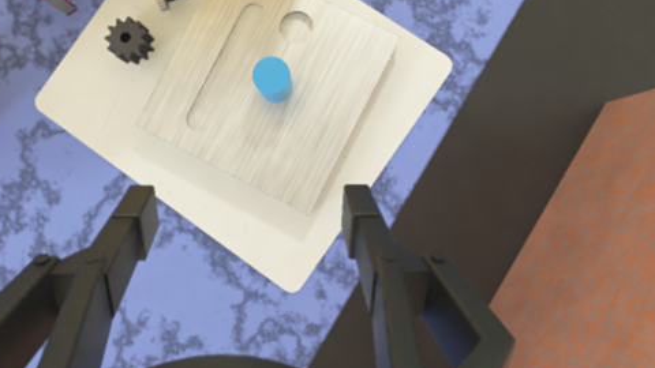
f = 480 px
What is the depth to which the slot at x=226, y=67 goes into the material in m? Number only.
0.004
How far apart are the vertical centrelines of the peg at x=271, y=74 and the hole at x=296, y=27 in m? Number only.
0.054
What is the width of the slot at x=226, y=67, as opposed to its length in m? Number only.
0.022
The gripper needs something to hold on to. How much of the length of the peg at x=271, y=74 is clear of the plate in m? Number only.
0.041
